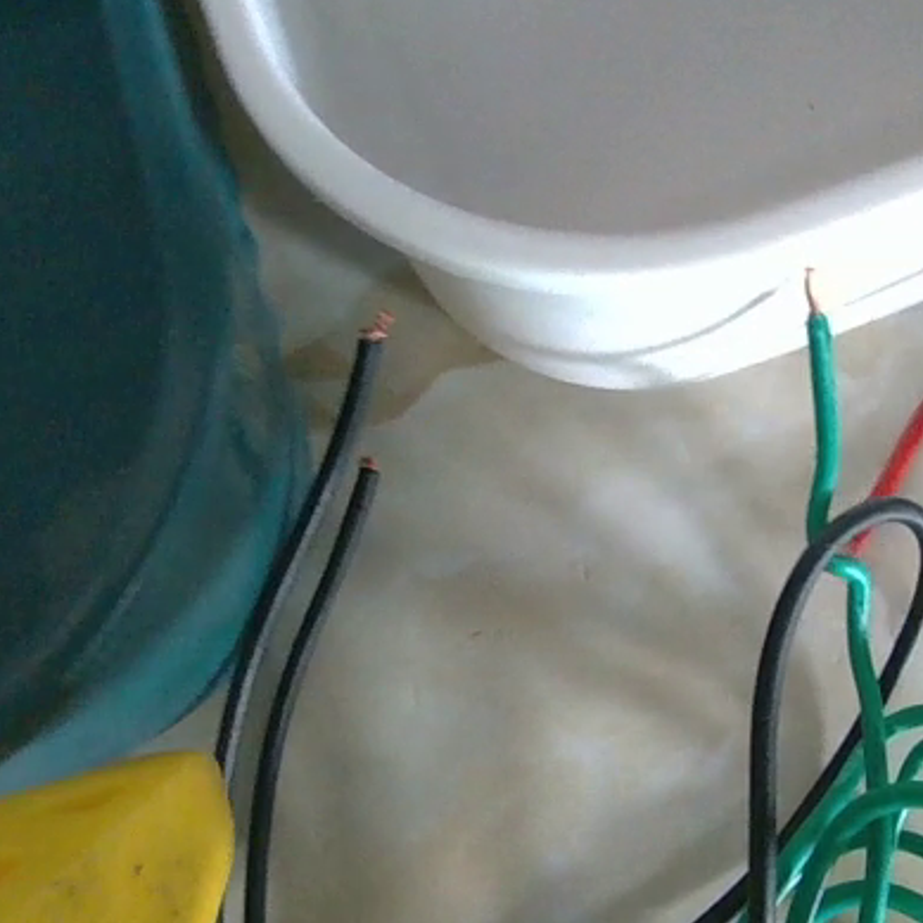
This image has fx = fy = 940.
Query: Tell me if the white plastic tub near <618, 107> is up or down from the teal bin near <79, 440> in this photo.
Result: up
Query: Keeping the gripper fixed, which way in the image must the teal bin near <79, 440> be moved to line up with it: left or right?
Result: right
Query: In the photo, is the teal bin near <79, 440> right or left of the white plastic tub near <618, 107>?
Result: left
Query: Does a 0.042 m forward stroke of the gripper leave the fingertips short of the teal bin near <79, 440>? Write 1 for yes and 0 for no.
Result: 1
